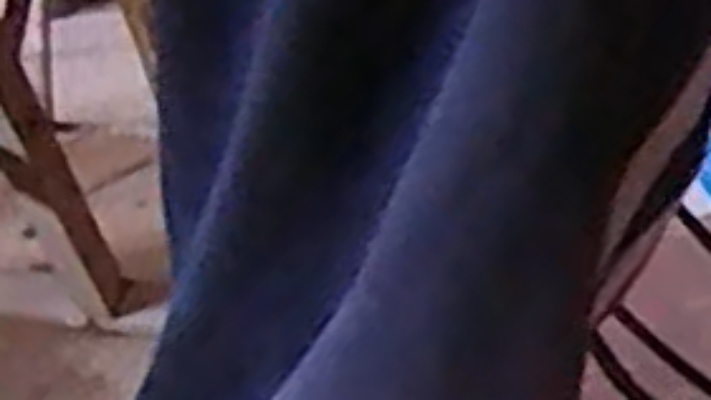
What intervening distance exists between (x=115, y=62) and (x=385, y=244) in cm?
81.0

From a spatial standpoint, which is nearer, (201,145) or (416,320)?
(416,320)

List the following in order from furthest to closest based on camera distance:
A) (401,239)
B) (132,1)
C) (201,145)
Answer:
(132,1) → (201,145) → (401,239)

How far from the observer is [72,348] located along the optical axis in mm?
850

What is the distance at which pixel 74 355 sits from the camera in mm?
848

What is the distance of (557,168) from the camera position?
27.5 cm

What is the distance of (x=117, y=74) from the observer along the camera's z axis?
1060mm

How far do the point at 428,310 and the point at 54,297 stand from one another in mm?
613

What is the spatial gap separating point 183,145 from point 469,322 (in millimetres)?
100

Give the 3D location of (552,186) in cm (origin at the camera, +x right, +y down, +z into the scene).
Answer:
(3.7, -0.3, 27.6)

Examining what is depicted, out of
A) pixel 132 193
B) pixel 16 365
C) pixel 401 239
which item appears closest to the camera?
pixel 401 239

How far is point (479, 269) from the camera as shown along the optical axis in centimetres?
27.8

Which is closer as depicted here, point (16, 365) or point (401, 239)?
point (401, 239)

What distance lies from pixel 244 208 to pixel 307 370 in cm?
5.5

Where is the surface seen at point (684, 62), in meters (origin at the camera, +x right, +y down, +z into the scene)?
(0.060, -0.025, 0.266)

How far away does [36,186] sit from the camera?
28.55 inches

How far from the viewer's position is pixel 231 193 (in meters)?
0.331

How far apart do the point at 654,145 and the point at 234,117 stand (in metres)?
0.095

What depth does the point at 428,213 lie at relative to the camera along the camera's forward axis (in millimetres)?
278

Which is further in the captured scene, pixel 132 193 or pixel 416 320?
pixel 132 193

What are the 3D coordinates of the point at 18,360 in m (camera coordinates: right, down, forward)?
(-0.195, 0.093, 0.844)

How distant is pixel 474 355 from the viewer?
0.911 ft

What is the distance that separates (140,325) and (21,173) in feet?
0.542
